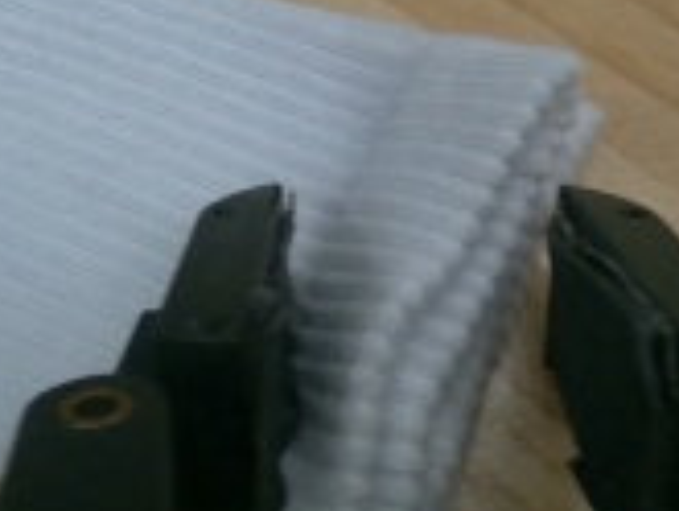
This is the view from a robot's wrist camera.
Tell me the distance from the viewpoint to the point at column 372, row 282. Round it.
9 cm
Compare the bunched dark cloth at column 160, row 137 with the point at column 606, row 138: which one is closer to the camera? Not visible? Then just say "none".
none
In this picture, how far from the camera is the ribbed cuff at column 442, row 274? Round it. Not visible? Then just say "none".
9 cm
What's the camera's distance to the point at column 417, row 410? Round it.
9 cm
